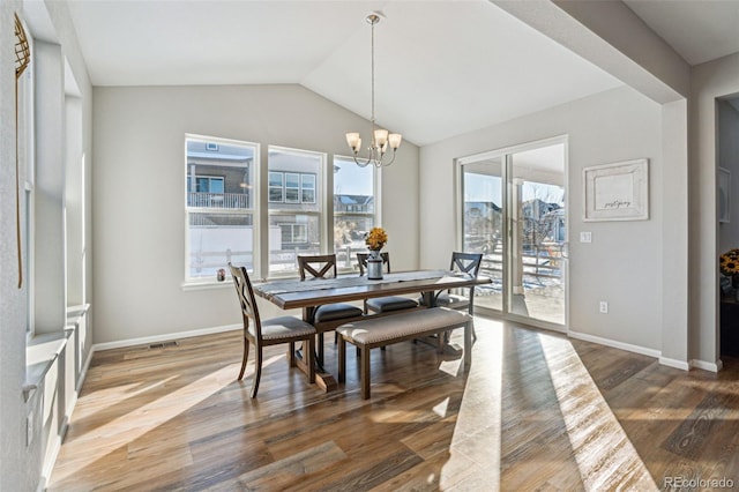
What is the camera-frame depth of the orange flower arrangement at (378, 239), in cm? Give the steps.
Edge pixels: (376, 226), (376, 251)
Actual size across the line of sight ≈ 22.1 cm
Apparent size = 251 − 226 = 25 px
Focal length ≈ 370 px
Depth = focal length × actual size ÷ apparent size = 370 × 22.1 ÷ 25 = 327.1 cm
